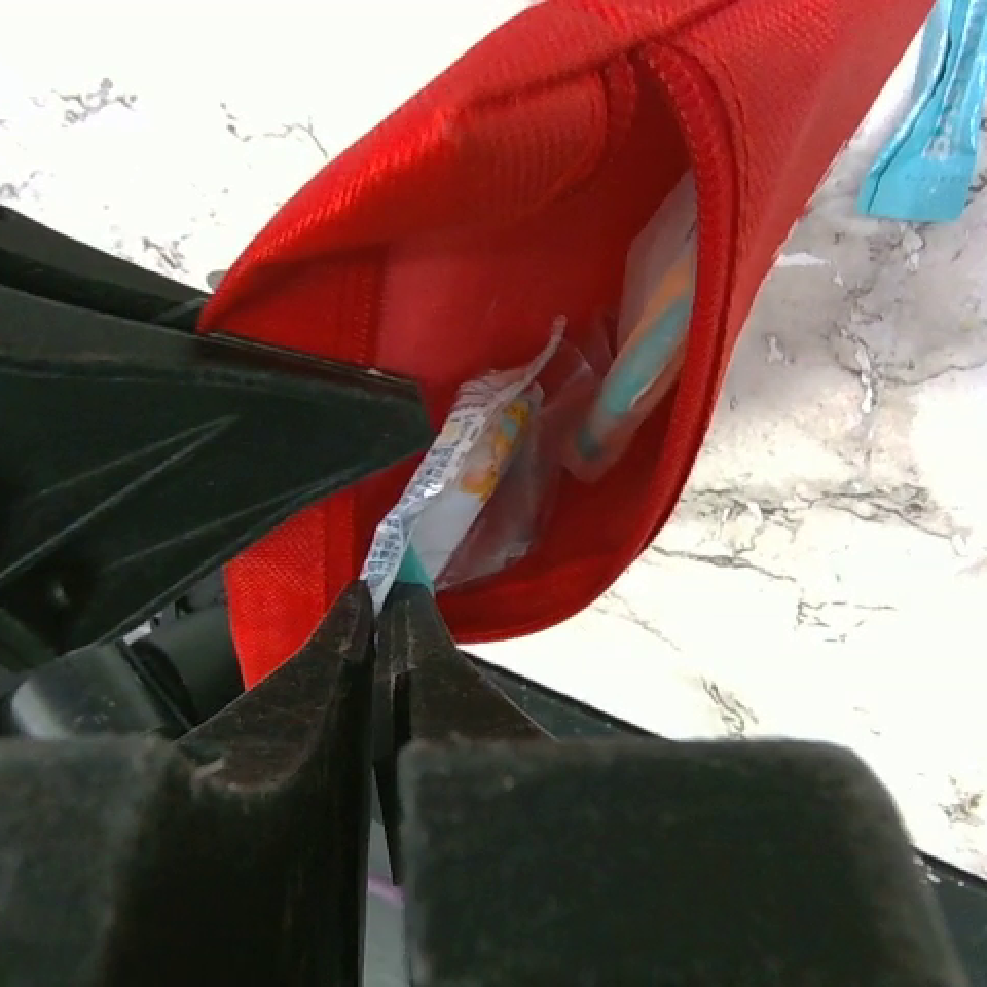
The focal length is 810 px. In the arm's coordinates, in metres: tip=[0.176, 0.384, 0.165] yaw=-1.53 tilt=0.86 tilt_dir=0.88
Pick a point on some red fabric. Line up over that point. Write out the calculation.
Red fabric: at (768, 87)
Going straight down, the gripper lands at: (490, 541)
Offset right in the image: about 0.052 m
Offset up in the image: about 0.082 m
Image right, in the arm's axes = (cos(yaw), sin(yaw)) = (cos(-1.53), sin(-1.53)) = (0.041, -0.999)
Image up, in the arm's axes = (-sin(yaw), cos(yaw)) = (0.999, 0.041)
Move = offset right * image right + offset up * image up = 0.052 * (0.041, -0.999) + 0.082 * (0.999, 0.041) = (0.084, -0.049) m
New position = tip + move = (0.176, 0.384) + (0.084, -0.049) = (0.260, 0.335) m
Distance to move = sqrt(0.084^2 + (-0.049)^2) = 0.097 m
Already lined up (within 0.02 m)? 0.097 >= 0.02, so no
